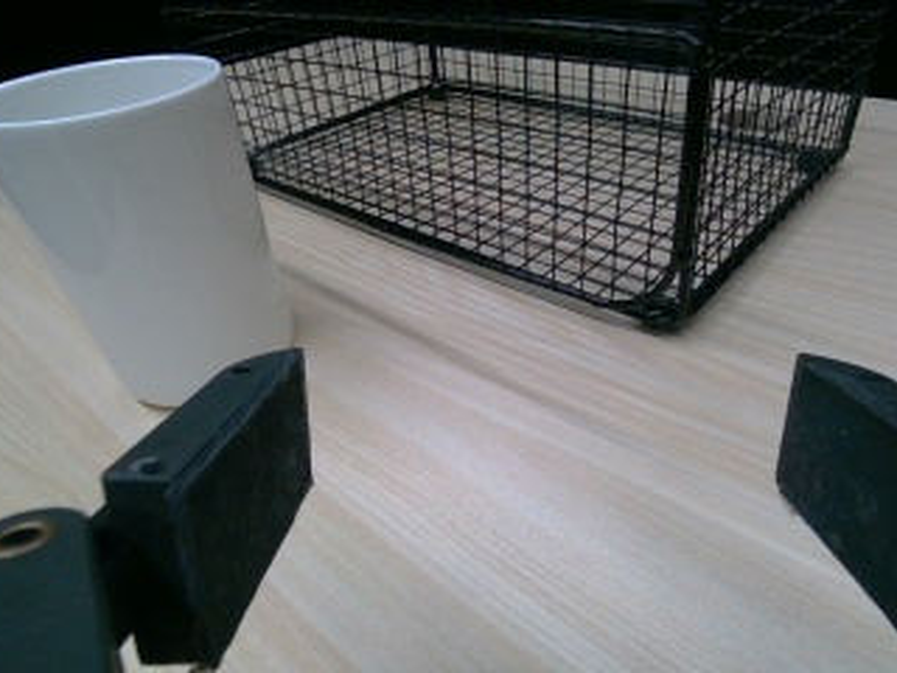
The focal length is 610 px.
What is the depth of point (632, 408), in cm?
20.2
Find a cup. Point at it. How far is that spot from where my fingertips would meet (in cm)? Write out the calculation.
Where the fingertips would meet: at (532, 371), depth ≈ 11.2 cm
Cup: at (130, 217), depth ≈ 16.8 cm
Ahead = object depth - fingertip depth = 16.8 - 11.2 = 5.6 cm
Right of the fingertips ≈ -10.7 cm
Down from the fingertips ≈ -4.0 cm
Distance = sqrt(ahead^2 + right^2 + down^2) = sqrt(5.6^2 + (-10.7)^2 + (-4.0)^2) = 12.7 cm
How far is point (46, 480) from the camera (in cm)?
19.2
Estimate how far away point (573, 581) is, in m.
0.153
